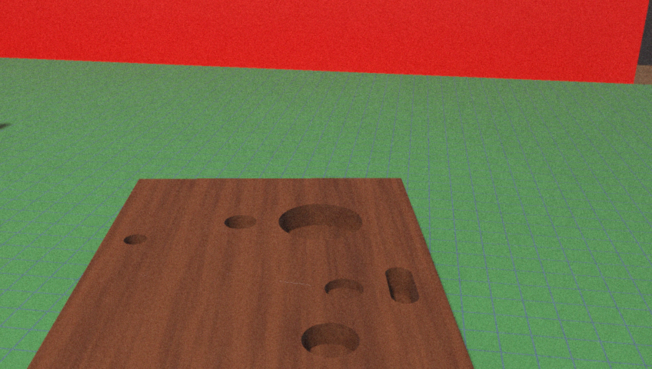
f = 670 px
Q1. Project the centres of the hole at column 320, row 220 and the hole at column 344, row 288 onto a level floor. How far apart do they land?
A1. 2 inches

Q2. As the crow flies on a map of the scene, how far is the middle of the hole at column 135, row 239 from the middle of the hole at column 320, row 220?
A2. 3 inches

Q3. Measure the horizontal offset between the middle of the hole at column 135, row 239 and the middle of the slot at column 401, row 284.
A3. 4 inches

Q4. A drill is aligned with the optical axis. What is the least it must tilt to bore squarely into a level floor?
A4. 68°

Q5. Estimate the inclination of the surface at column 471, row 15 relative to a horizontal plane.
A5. 90°

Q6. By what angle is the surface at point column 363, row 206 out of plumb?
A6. 90°

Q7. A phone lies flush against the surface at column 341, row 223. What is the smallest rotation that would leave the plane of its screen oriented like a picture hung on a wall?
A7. 1°

